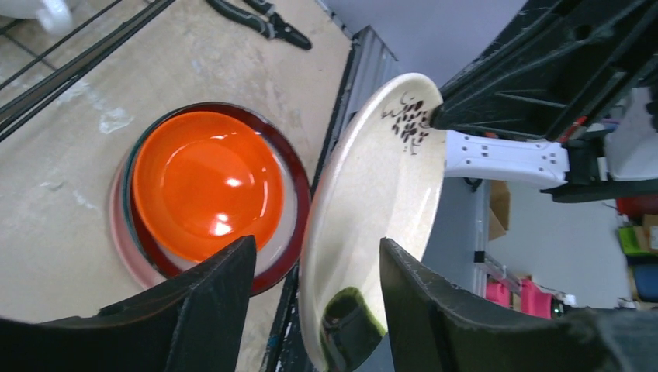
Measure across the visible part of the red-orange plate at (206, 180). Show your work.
True span ≈ 14.7 cm
Edges: (135, 199), (279, 169)
Span in the image = √((279 − 135)² + (199 − 169)²) = 147 px
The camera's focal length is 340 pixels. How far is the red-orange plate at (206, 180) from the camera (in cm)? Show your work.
Distance = focal length × true span / span in the image = 340 × 14.7 / 147 = 34.0 cm
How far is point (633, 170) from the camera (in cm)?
40.8
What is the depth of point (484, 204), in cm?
92.4
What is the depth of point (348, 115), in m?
0.56
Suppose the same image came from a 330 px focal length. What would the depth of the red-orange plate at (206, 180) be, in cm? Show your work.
Distance = focal length × true span / span in the image = 330 × 14.7 / 147 = 33.0 cm
